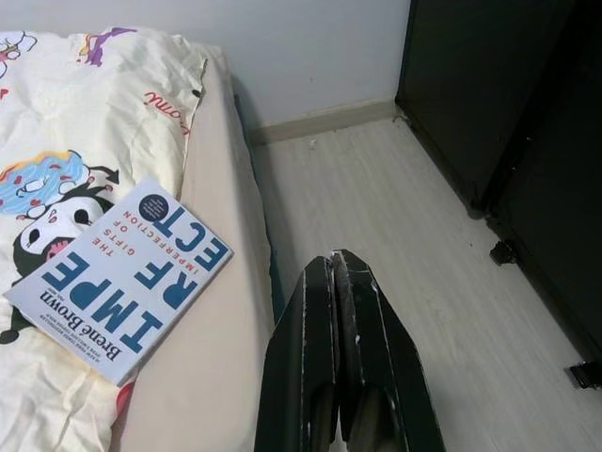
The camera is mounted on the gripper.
width check, the book vs 10 cm: is it wider
Reply YES or NO.
Answer: YES.
how far away is the book from the camera in this shot
[centimeters] Leave out the unit.
Answer: 44.7
